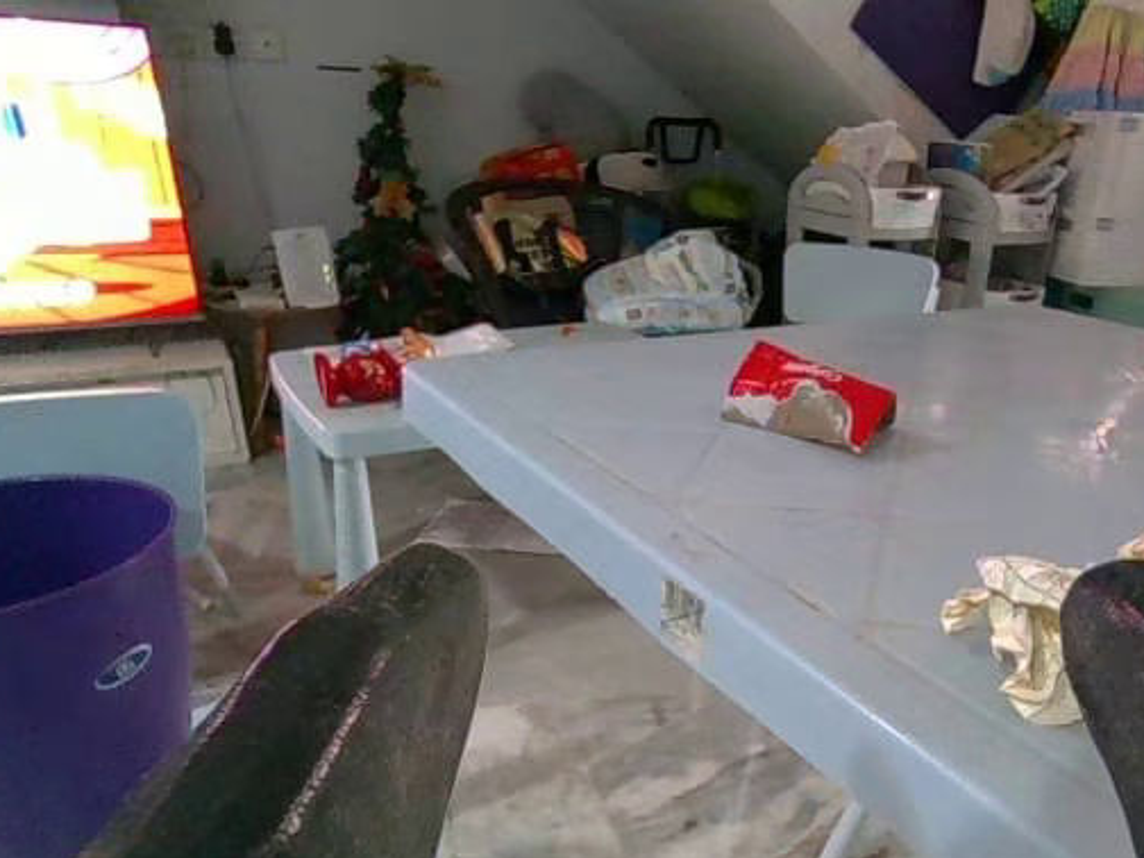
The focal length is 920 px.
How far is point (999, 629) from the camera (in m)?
0.328
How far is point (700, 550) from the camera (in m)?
0.417
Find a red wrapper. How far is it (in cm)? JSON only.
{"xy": [779, 391], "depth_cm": 57.7}
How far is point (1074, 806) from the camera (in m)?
0.266
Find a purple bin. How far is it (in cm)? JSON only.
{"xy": [44, 554], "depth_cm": 86.1}
